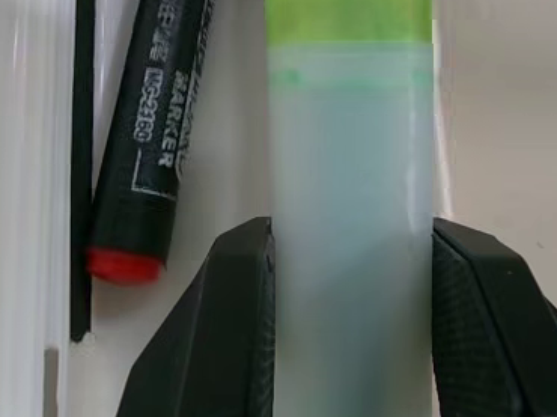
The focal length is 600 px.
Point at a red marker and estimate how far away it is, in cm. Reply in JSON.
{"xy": [149, 142], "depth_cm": 13.1}
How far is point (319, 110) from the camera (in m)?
0.087
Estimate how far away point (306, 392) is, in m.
0.090
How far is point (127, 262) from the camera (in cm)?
12.6
